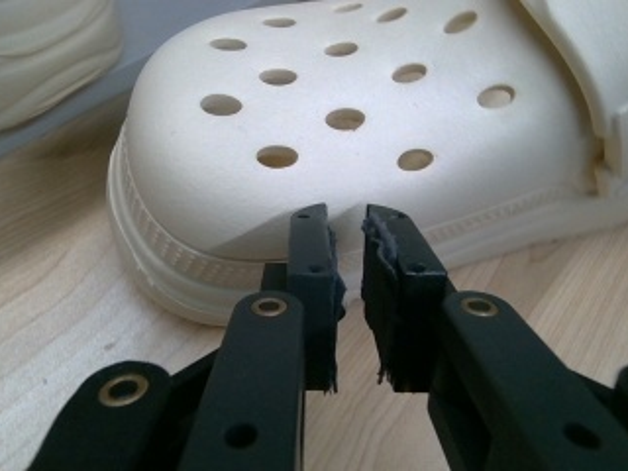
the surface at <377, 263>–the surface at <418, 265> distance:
0.012 metres
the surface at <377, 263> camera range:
0.084 metres
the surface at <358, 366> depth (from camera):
0.151 metres
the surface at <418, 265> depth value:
0.073 metres
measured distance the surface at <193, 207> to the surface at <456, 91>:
0.067 metres
